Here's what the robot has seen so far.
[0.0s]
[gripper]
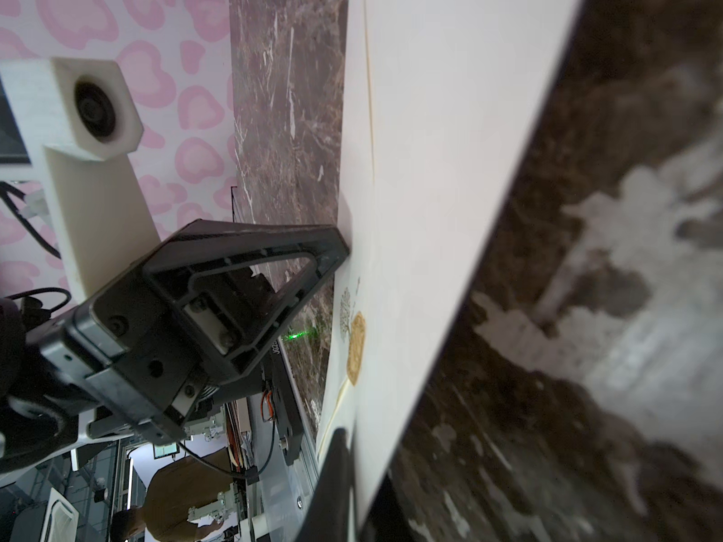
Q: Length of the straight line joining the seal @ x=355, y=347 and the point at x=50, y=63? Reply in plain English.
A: I get 0.146 m.
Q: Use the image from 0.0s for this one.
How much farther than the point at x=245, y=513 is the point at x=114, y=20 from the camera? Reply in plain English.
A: About 0.277 m.
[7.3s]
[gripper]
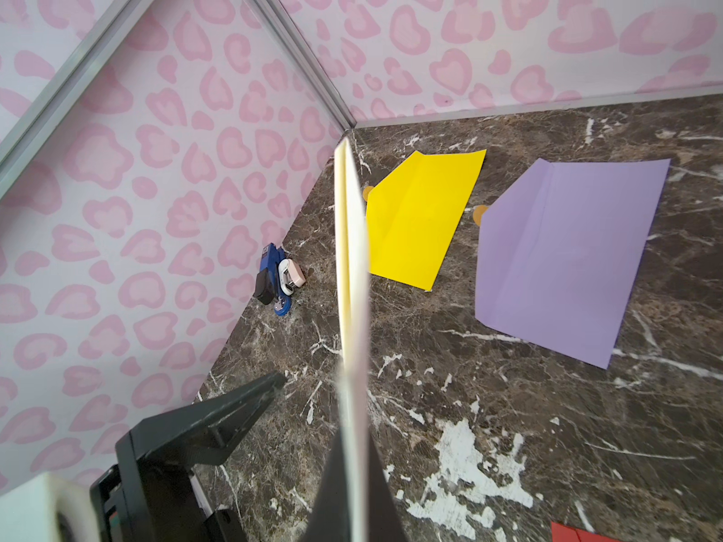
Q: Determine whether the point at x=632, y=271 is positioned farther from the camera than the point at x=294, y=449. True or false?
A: false
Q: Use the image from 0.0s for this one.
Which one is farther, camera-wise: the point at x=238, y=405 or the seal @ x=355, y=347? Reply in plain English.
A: My answer is the point at x=238, y=405.
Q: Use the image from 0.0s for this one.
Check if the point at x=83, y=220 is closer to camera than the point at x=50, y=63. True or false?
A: false
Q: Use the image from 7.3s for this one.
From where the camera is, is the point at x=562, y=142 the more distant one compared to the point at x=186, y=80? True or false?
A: false
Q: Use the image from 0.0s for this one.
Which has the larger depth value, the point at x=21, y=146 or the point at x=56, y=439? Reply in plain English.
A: the point at x=56, y=439
